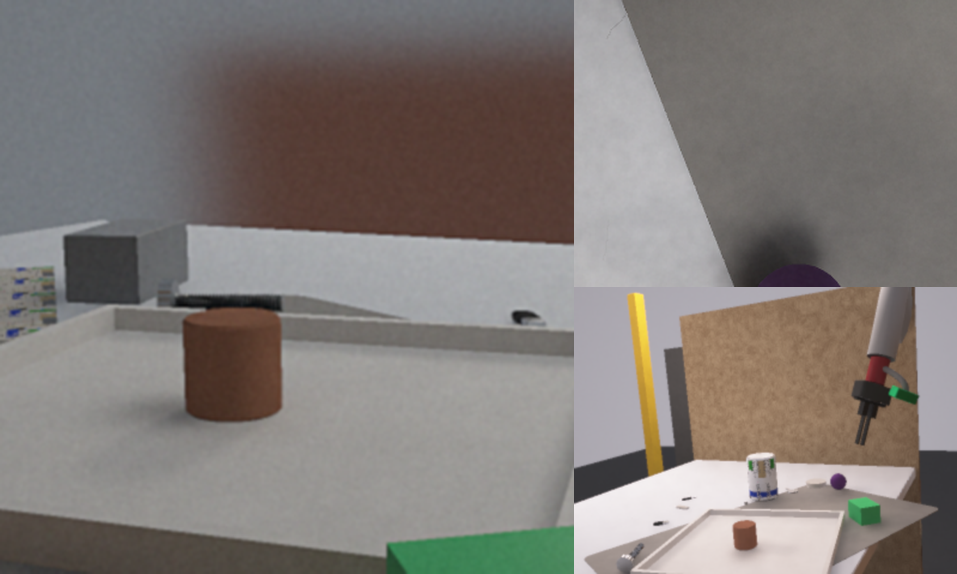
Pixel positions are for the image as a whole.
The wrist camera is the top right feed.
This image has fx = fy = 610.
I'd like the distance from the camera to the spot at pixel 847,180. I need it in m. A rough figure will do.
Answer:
~0.27 metres
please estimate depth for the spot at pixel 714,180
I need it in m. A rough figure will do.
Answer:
~0.25 metres
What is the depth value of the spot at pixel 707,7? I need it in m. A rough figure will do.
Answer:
~0.23 metres
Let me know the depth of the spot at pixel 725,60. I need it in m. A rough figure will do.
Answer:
~0.24 metres
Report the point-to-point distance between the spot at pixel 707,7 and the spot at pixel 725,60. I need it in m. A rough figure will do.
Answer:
~0.02 metres
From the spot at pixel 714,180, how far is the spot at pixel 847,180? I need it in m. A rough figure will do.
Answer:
~0.06 metres
